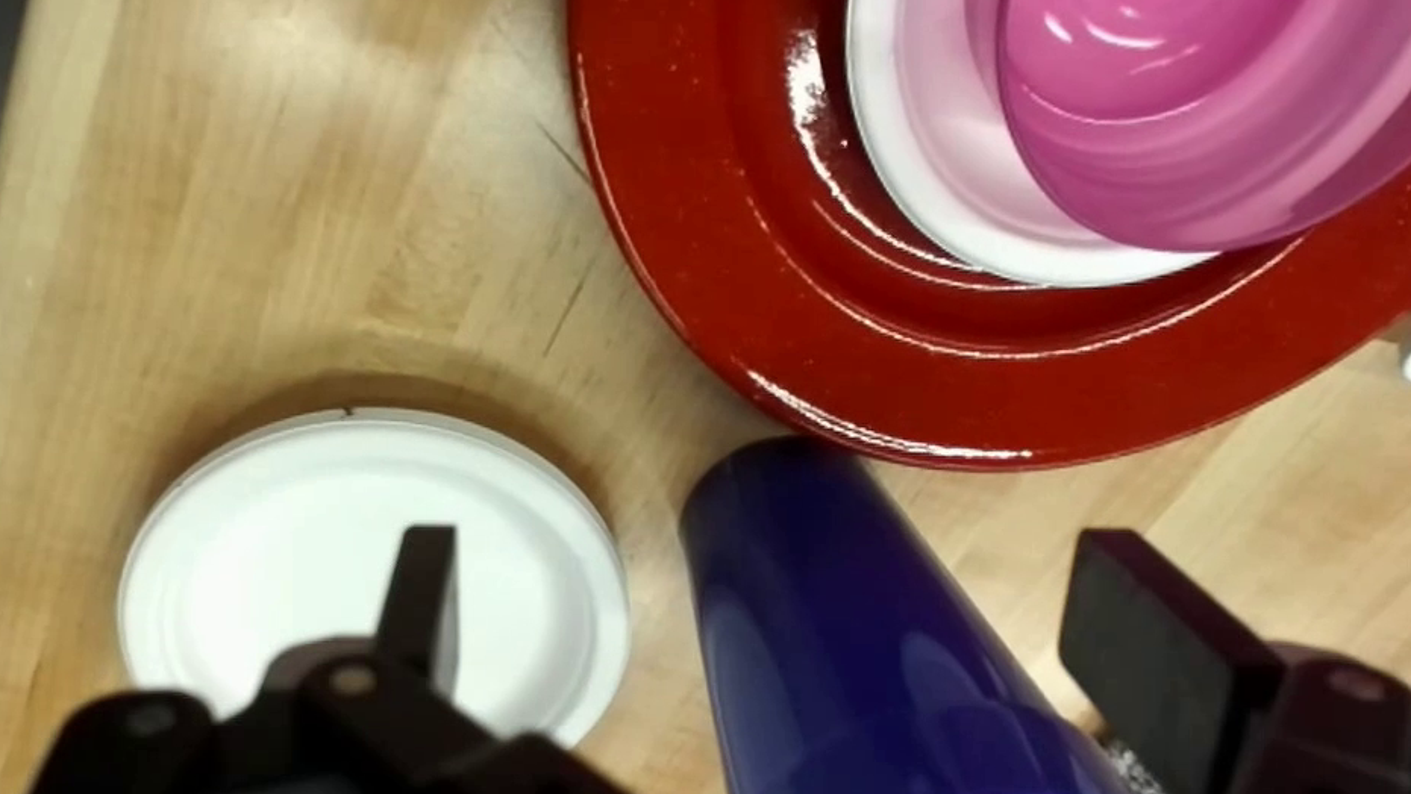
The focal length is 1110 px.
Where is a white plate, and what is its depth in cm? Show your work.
Location: (265, 547)
Opposite edges: (134, 547), (625, 589)
Span in the image = √((625 − 134)² + (589 − 547)²) = 493 px
Actual span ≈ 14.3 cm
Distance from the camera = focal length × actual span ÷ span in the image = 1110 × 14.3 ÷ 493 = 32.2 cm
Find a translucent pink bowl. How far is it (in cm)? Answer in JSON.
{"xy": [1235, 50], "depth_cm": 27.7}
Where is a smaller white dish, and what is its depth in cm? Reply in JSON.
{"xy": [940, 146], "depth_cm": 27.6}
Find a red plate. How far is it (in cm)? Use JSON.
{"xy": [940, 365], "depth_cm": 30.8}
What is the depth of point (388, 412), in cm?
30.5
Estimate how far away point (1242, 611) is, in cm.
38.9
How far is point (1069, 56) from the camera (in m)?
0.274
